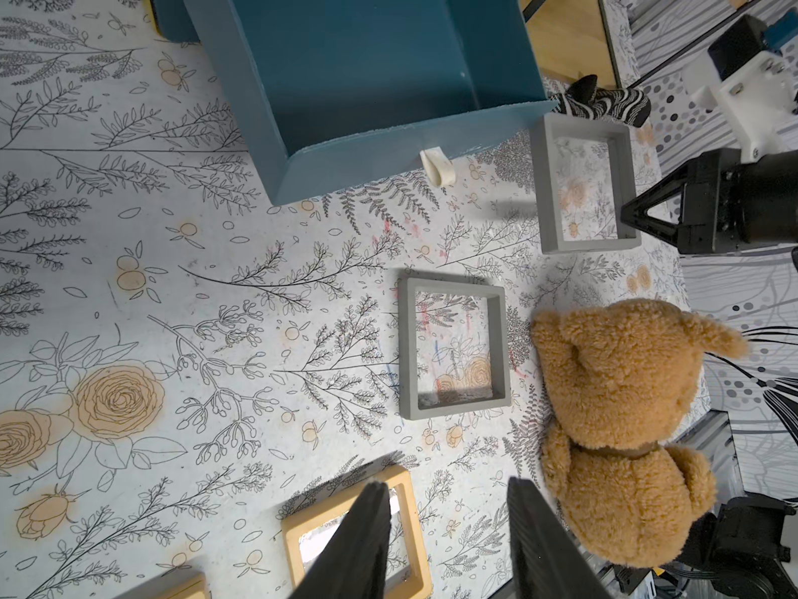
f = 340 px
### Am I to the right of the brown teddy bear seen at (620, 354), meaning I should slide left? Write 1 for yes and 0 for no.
0

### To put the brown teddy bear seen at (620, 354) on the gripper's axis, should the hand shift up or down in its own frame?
For pointing at the brown teddy bear seen at (620, 354), the required vertical shift in the gripper's own frame is down.

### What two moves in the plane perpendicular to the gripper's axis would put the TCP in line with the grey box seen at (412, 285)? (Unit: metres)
In the tool frame, pointing the fingers straight at the grey box seen at (412, 285) calls for a shift of 0.027 metres to the left and 0.034 metres down.

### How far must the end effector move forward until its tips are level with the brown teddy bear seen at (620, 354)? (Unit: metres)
The brown teddy bear seen at (620, 354) is 0.196 metres ahead.

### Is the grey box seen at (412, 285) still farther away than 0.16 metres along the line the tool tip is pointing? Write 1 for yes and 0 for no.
1

